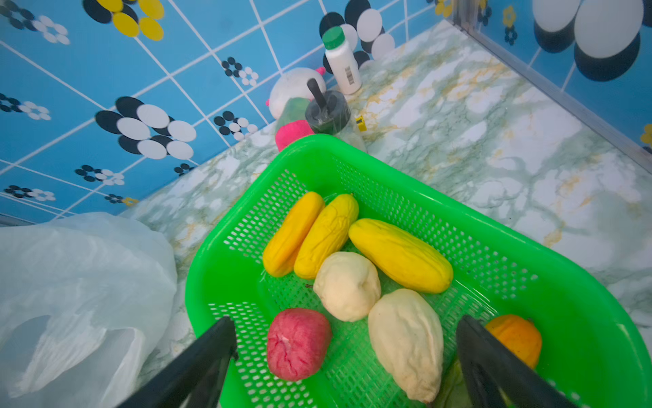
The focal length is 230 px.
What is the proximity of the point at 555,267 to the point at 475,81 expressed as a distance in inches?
12.44

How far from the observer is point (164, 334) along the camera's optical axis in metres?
0.385

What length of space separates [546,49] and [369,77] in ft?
0.951

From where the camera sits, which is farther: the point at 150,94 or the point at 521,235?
the point at 150,94

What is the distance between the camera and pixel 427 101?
0.394 meters

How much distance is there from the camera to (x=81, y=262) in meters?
0.333

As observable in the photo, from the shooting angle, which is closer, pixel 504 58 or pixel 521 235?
pixel 521 235

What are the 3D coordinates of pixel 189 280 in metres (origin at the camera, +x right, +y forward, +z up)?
(-0.193, 0.285, -0.099)

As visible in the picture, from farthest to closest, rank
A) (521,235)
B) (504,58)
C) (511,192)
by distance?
(504,58) > (511,192) > (521,235)

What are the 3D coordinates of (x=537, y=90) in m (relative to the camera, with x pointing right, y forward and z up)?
(0.279, 0.328, 0.143)

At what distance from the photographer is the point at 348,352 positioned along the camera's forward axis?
267mm

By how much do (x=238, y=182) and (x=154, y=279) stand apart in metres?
0.214

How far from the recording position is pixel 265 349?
0.264 metres

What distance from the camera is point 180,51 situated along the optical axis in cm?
42.3

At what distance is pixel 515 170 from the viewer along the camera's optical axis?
0.292m

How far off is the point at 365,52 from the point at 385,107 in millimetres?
172

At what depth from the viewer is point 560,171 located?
27.2 cm

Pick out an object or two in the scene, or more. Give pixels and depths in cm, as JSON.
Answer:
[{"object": "basket", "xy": [211, 279], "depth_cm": 30.0}, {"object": "fruit", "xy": [347, 286], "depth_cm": 23.3}]
